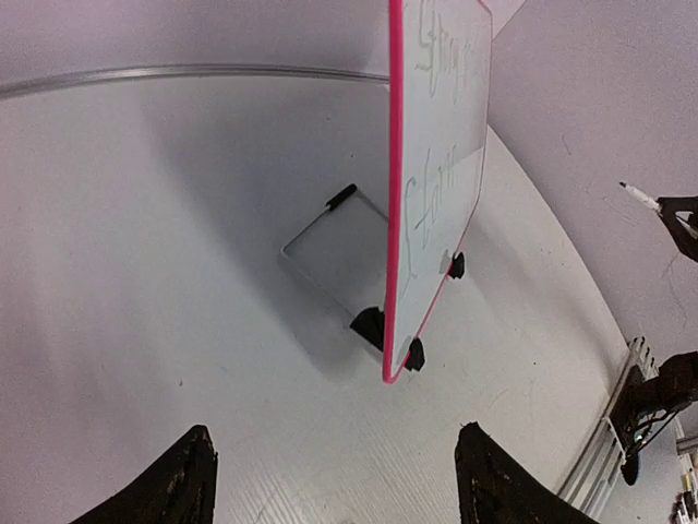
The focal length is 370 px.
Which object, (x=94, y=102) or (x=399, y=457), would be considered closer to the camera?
(x=399, y=457)

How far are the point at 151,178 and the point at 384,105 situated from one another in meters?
0.420

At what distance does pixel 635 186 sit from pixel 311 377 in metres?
0.716

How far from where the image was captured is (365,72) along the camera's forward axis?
66.9 centimetres

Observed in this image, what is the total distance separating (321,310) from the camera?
348mm

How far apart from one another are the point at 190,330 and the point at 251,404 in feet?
0.256

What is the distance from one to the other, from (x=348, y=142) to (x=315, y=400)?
1.135 ft

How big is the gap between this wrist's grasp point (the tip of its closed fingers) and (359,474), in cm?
23.1

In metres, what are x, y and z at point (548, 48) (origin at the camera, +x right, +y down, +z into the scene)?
(0.458, -0.455, 0.642)

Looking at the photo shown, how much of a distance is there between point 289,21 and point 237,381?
509mm

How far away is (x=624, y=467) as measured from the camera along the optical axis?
1.357 ft

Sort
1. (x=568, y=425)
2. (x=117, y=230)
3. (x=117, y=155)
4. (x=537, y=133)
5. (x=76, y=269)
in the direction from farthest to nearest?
(x=537, y=133), (x=568, y=425), (x=117, y=155), (x=117, y=230), (x=76, y=269)

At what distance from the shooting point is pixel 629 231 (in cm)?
60.2

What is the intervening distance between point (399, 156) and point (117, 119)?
348 mm

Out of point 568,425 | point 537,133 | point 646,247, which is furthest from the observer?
point 537,133

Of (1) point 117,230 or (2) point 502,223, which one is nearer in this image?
(1) point 117,230

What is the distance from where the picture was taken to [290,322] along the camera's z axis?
12.90 inches

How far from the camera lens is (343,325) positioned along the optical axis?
1.147 ft

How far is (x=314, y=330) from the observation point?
0.335 meters

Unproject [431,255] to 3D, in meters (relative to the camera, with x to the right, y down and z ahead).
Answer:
(0.074, 0.000, 0.296)

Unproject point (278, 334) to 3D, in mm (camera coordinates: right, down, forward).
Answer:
(-53, 69, 317)

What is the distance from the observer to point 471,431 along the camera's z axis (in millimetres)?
87

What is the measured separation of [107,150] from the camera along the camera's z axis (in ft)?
1.074

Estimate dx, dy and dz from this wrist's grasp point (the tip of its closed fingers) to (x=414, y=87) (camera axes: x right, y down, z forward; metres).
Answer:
(0.038, -0.137, 0.080)

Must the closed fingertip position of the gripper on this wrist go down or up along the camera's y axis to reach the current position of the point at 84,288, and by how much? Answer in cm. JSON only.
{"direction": "up", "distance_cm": 2.4}

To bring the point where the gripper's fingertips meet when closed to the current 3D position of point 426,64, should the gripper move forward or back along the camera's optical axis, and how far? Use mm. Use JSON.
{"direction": "forward", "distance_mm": 91}

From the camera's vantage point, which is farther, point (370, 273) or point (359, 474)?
point (370, 273)
